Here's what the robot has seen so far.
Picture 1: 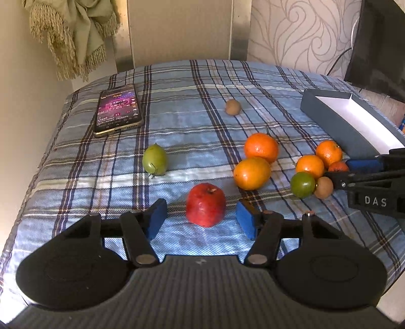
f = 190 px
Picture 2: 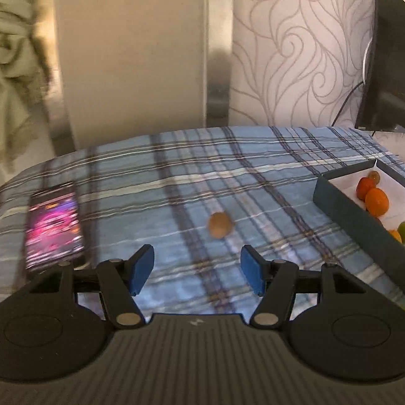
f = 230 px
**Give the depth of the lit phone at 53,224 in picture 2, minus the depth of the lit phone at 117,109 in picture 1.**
-1.8 inches

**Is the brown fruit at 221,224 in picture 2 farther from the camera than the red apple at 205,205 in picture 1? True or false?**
true

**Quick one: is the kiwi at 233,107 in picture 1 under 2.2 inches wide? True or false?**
true

